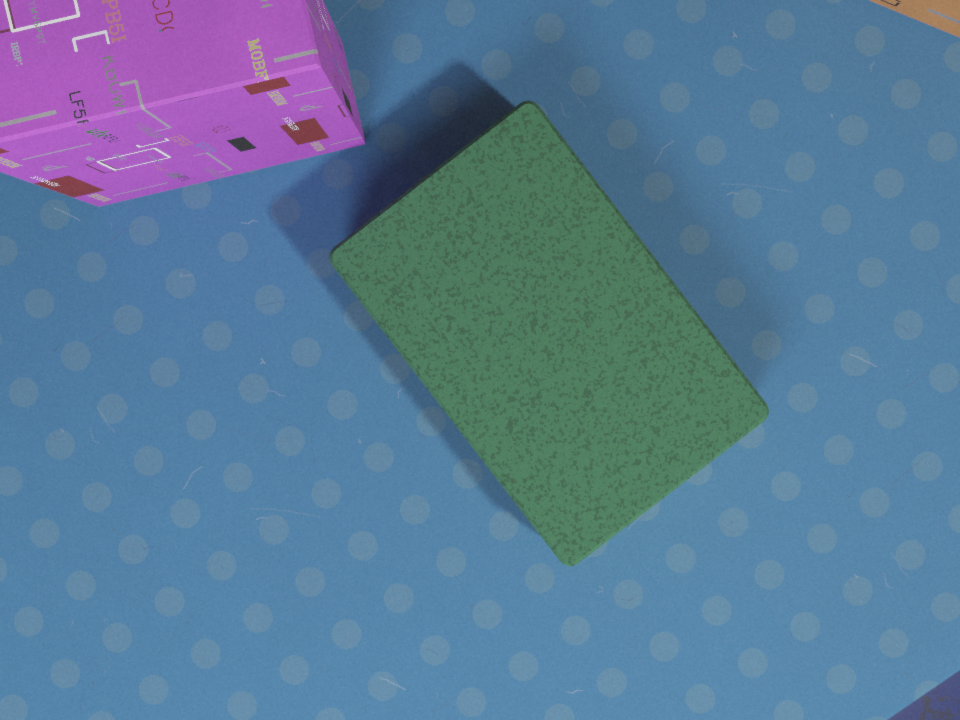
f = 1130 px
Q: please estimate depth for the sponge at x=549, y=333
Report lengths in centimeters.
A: 29.6
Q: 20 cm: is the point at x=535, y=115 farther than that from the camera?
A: yes
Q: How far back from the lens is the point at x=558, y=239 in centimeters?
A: 29.5
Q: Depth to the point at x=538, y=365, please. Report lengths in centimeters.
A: 29.6
